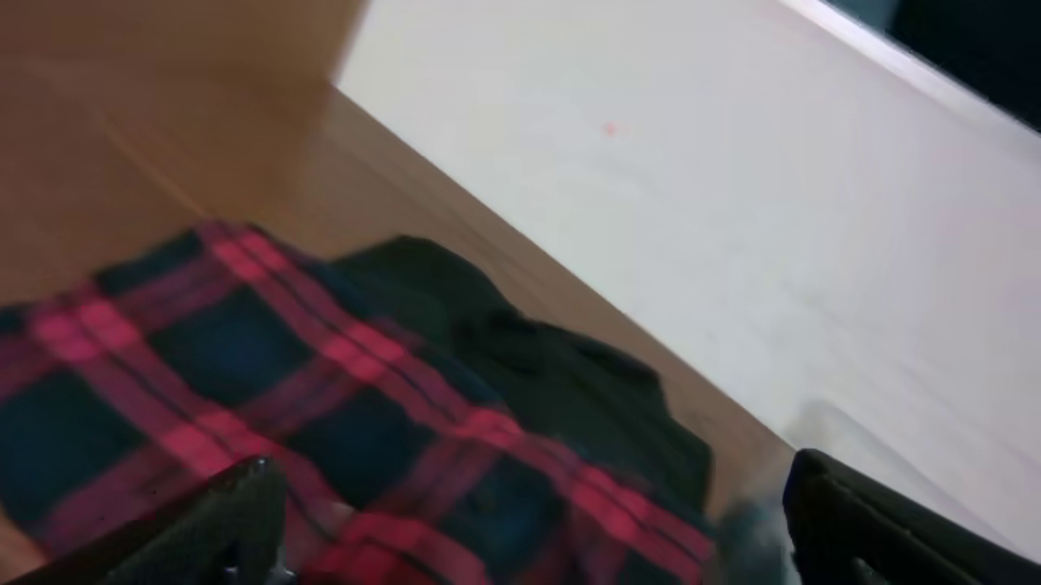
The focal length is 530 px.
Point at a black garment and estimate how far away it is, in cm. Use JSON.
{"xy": [583, 397], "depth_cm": 38.4}
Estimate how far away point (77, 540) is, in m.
0.17
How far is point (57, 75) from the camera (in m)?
0.40
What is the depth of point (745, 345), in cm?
59.2
